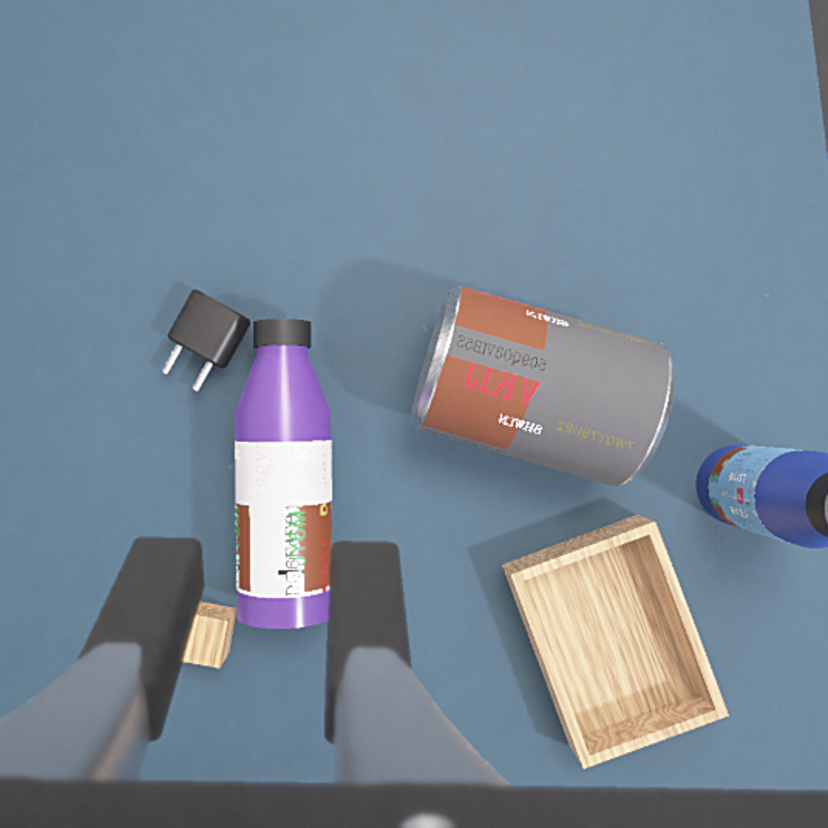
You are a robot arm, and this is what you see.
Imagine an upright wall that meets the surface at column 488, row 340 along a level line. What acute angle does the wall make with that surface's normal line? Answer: 16 deg
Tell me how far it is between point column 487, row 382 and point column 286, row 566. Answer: 5.1 inches
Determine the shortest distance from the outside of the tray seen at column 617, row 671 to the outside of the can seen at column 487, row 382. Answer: 1.1 inches
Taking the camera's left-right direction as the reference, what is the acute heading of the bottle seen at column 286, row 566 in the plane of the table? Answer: 89 deg
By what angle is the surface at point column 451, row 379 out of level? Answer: 17 deg
